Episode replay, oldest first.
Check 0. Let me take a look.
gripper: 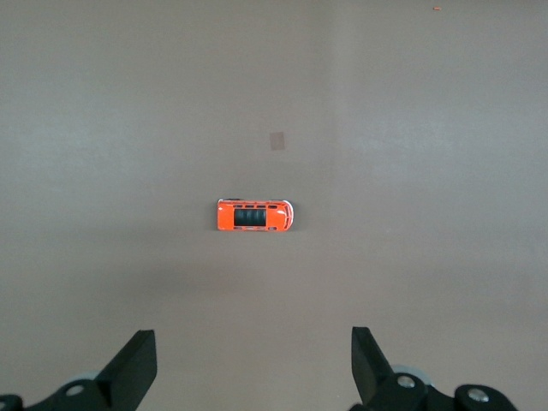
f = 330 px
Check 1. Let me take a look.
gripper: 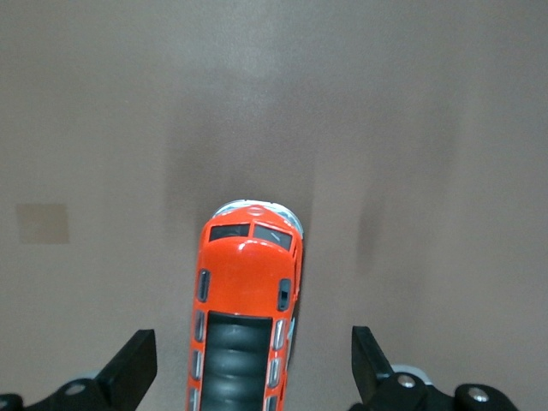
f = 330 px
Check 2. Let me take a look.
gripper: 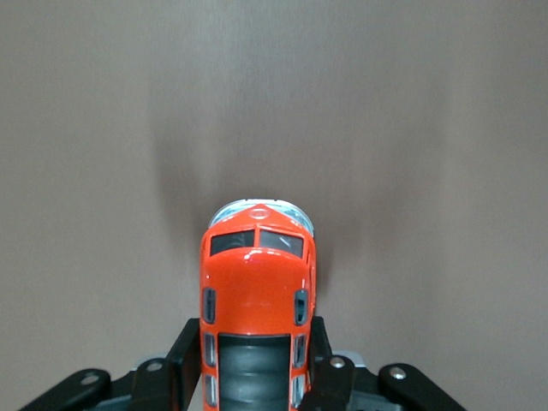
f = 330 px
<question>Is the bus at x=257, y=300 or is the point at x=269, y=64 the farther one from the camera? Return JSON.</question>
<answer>{"value": "point at x=269, y=64"}</answer>
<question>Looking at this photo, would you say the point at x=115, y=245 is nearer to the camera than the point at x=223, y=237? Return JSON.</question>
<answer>{"value": false}</answer>
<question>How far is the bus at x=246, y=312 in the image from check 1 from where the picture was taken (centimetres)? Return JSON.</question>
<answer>{"value_cm": 14.0}</answer>
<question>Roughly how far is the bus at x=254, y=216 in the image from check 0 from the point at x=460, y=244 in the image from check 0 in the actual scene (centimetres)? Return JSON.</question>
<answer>{"value_cm": 36.4}</answer>
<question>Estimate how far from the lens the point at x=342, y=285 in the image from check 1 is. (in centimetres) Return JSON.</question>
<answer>{"value_cm": 18.7}</answer>
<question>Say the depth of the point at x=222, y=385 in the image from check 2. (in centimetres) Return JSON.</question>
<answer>{"value_cm": 12.5}</answer>
